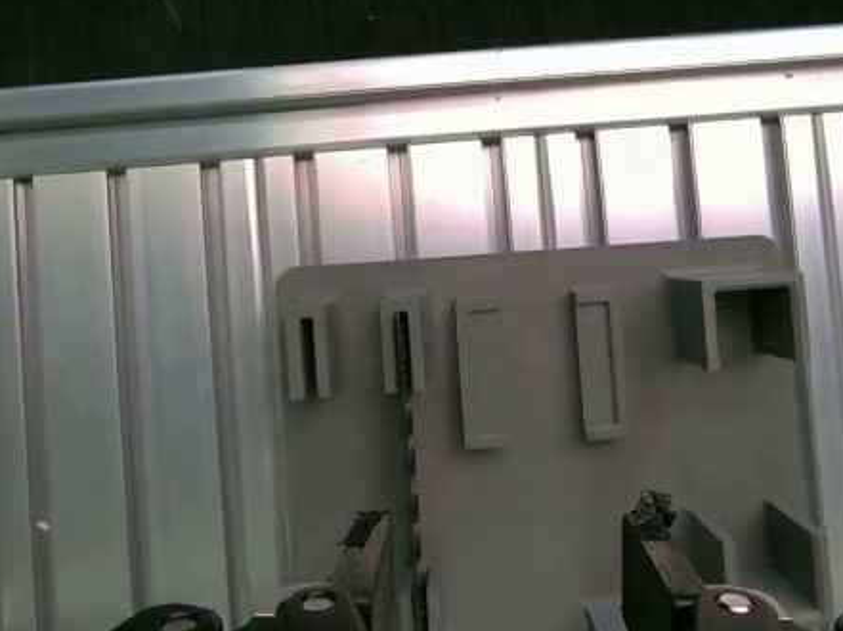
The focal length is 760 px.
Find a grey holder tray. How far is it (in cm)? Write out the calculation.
Position in the image: (585, 377)
Edges: (288, 475), (809, 440)
Apparent size = √((809 − 288)² + (475 − 440)²) = 522 px
True size ≈ 21.6 cm
Depth = focal length × true size ÷ apparent size = 760 × 21.6 ÷ 522 = 31.4 cm
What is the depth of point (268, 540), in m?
0.310
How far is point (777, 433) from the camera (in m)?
0.308
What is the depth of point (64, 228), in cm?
31.6
